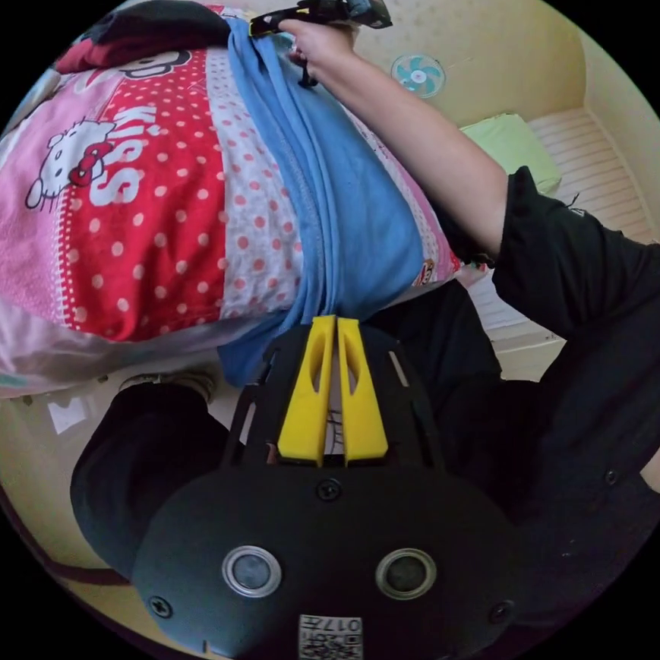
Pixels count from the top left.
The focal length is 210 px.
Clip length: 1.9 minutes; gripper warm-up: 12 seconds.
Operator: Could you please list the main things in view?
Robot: Patterned bedding, blue cloth, gripper, person's arm, fan
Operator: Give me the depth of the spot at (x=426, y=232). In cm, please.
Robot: ~39 centimeters
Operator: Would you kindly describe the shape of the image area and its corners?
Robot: Round fisheye view with black corners
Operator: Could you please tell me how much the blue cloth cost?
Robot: Sorry, the photo can't show its price.
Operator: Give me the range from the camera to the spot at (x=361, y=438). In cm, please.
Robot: ~7 centimeters
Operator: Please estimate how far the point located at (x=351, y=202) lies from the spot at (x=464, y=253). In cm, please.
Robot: ~54 centimeters
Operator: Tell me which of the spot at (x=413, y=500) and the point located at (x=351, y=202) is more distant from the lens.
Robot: the point located at (x=351, y=202)
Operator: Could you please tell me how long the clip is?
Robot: The clip is 1.9 minutes long.
